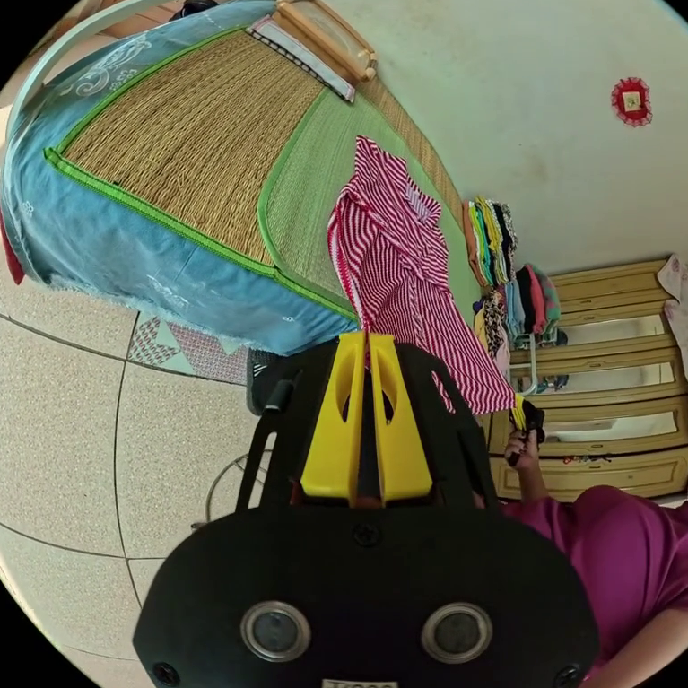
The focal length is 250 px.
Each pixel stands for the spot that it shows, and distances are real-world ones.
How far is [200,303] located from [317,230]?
10.70 inches

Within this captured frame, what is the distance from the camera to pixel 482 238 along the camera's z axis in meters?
1.299

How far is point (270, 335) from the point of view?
569 mm

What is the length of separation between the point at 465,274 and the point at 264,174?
4.035 feet

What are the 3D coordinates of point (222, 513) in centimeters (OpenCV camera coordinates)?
(-53.1, 70.4, 86.0)

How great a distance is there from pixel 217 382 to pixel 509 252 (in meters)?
1.645

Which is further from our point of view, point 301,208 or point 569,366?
point 569,366

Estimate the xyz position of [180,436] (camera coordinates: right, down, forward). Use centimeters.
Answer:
(-62.1, 34.1, 81.1)

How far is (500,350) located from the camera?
1.243 metres

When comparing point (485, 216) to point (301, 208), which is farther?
point (485, 216)

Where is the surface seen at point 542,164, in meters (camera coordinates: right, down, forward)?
(1.185, -1.120, 1.003)

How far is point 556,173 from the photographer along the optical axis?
3.332 ft

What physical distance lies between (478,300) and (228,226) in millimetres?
1505

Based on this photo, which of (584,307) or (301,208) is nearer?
(301,208)

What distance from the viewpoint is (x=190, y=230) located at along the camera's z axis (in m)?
0.301

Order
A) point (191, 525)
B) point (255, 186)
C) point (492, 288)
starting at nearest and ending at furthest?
point (255, 186)
point (191, 525)
point (492, 288)

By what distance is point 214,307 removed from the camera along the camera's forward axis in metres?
0.438

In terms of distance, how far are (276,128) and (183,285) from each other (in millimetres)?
383

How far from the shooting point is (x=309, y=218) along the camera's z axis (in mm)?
475

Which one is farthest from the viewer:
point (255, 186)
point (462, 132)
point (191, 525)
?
point (462, 132)

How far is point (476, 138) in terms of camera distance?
101.4 cm

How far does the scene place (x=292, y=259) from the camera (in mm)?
430

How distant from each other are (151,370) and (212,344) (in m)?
0.262
